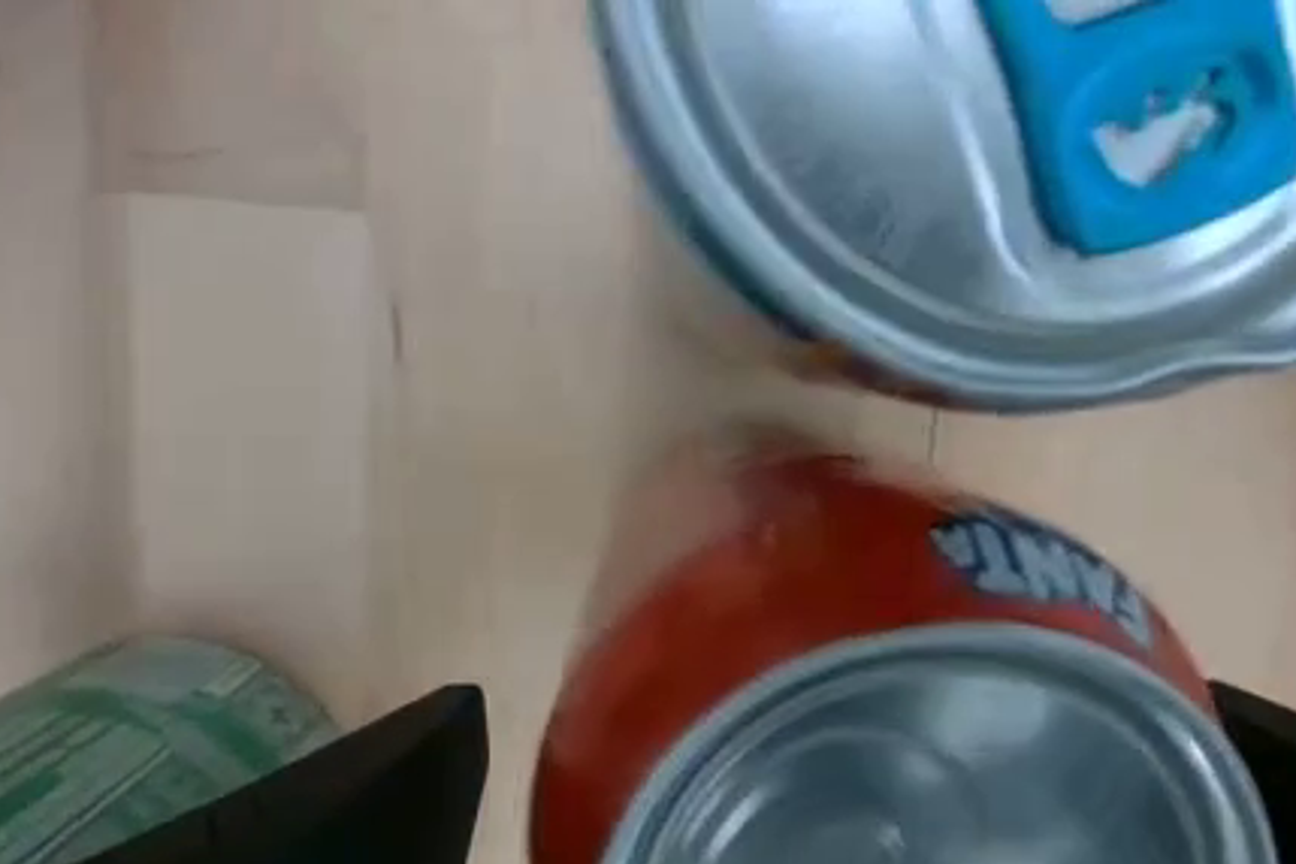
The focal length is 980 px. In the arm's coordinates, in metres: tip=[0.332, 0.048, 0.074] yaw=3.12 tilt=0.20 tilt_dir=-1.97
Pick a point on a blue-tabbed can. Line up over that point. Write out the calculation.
Blue-tabbed can: at (1089, 182)
Going straight down, the gripper lands at: (845, 715)
Offset right in the picture ≈ 0.012 m
Offset up in the picture ≈ 0.050 m
Picture right, in the arm's axes = (cos(yaw), sin(yaw)) = (cos(3.12), sin(3.12)) = (-1.000, 0.022)
Picture up, in the arm's axes = (-sin(yaw), cos(yaw)) = (-0.022, -1.000)
Move = offset right * picture right + offset up * picture up = 0.012 * (-1.000, 0.022) + 0.050 * (-0.022, -1.000) = (-0.013, -0.050) m
Goal = tip + move = (0.332, 0.048) + (-0.013, -0.050) = (0.319, -0.002) m
Distance to move = sqrt((-0.013)^2 + (-0.050)^2) = 0.052 m
Already lined up (within 0.02 m)? 0.052 >= 0.02, so no
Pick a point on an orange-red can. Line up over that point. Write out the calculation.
Orange-red can: at (907, 817)
Going straight down, the gripper lands at: (845, 715)
Offset right in the picture ≈ -0.002 m
Offset up in the picture ≈ 0.006 m, ignoring height (the point only appears below the landing spot because of the viewpoint)
Picture right, in the arm's axes = (cos(yaw), sin(yaw)) = (cos(3.12), sin(3.12)) = (-1.000, 0.022)
Picture up, in the arm's axes = (-sin(yaw), cos(yaw)) = (-0.022, -1.000)
Move = offset right * picture right + offset up * picture up = -0.002 * (-1.000, 0.022) + 0.006 * (-0.022, -1.000) = (0.002, -0.006) m
Goal = tip + move = (0.332, 0.048) + (0.002, -0.006) = (0.334, 0.042) m
Distance to move = sqrt(0.002^2 + (-0.006)^2) = 0.006 m
Already lined up (within 0.02 m)? 0.006 < 0.02, so yes
